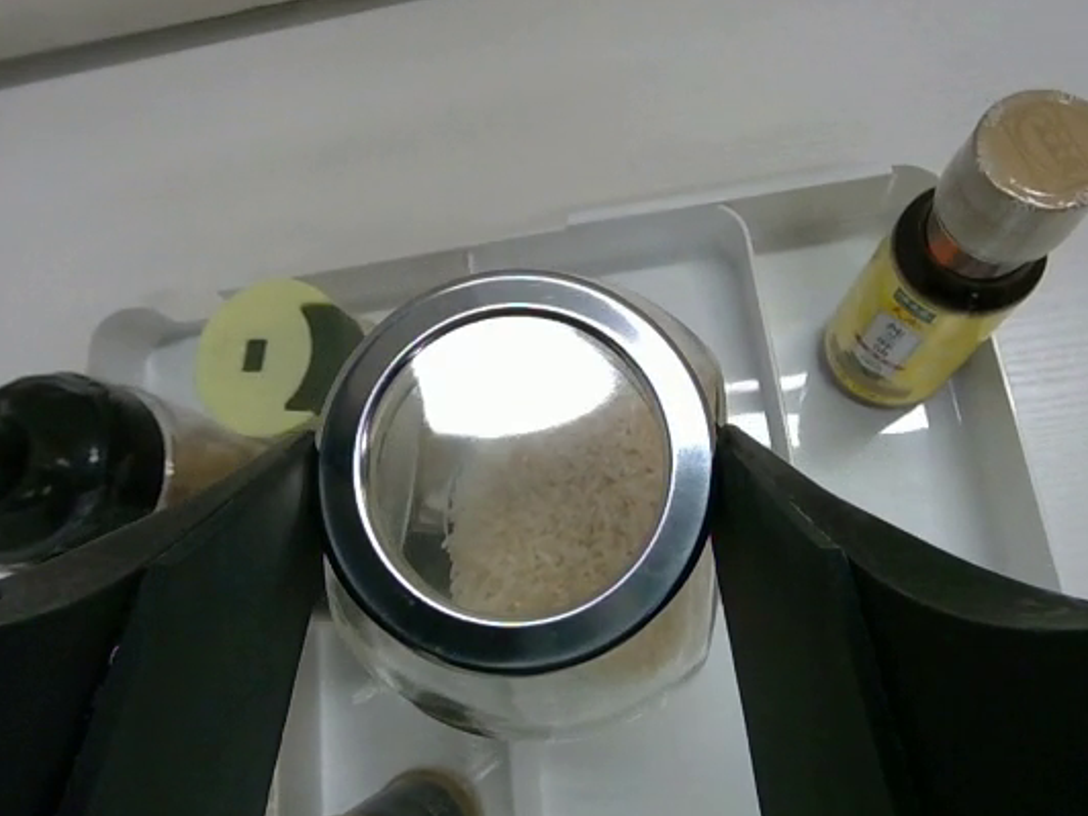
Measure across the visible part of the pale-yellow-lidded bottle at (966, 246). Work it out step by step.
Real size ~ 3.6 cm
Opposite edges: (912, 201), (1027, 296)
Size in pixels = sqrt((1027 - 912)**2 + (296 - 201)**2) = 149 px
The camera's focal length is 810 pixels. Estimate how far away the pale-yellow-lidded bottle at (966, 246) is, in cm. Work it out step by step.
Distance from the camera = focal length * real size / size in pixels = 810 * 3.6 / 149 = 19.6 cm
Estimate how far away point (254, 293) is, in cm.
22.7
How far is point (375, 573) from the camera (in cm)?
12.4
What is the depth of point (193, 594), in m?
0.09
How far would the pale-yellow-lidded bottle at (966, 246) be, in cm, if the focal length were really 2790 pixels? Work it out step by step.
Distance from the camera = focal length * real size / size in pixels = 2790 * 3.6 / 149 = 67.4 cm
